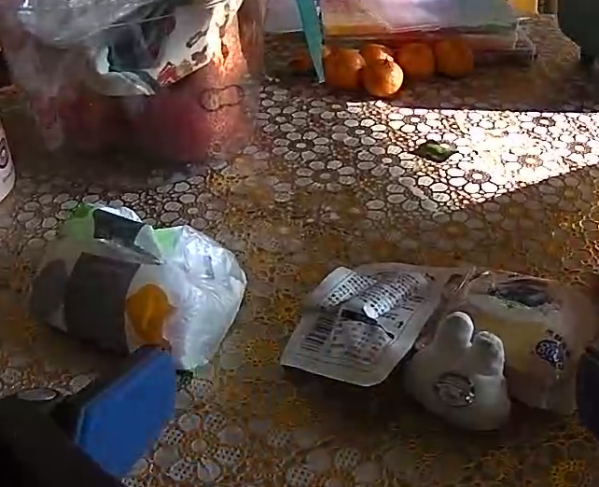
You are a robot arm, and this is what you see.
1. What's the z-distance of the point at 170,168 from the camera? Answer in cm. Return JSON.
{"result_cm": 51}
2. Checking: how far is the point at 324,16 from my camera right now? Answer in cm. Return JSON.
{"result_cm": 63}
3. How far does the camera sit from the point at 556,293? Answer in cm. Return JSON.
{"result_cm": 33}
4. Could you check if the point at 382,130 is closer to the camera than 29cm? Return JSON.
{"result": false}
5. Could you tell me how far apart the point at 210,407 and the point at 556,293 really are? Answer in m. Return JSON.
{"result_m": 0.18}
